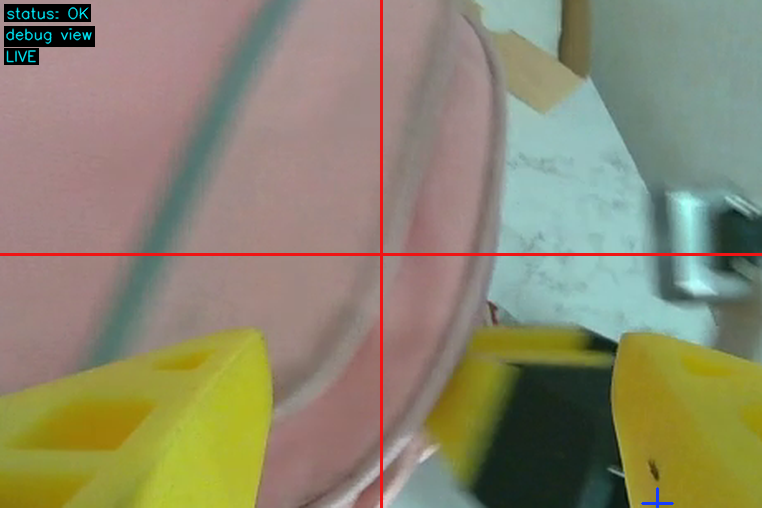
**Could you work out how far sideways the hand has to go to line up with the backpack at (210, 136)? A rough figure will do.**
Something like 67 millimeters to the left.

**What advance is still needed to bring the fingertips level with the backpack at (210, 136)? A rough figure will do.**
About 95 millimeters, forward only.

